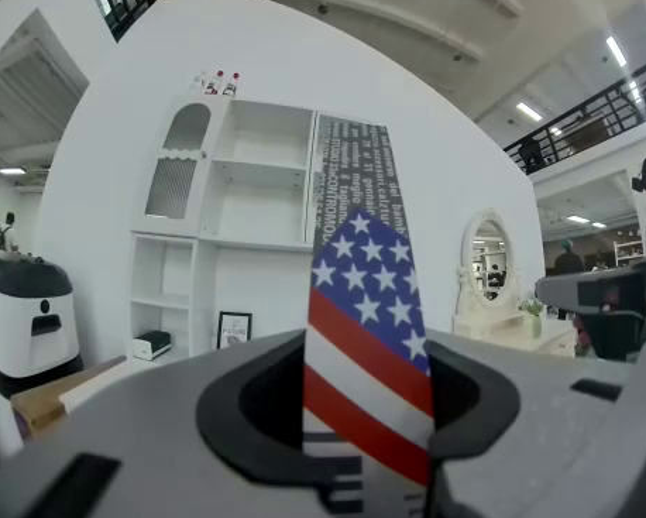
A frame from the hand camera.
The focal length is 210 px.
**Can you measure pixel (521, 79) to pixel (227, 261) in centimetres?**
645.6

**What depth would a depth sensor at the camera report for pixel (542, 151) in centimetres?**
257.8

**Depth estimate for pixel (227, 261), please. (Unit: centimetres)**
101.2

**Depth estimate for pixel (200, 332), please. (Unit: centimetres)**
83.9

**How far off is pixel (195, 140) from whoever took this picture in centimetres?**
76.1

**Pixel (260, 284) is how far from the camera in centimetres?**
103.1

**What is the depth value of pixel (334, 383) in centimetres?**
7.9

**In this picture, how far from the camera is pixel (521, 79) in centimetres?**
249.8

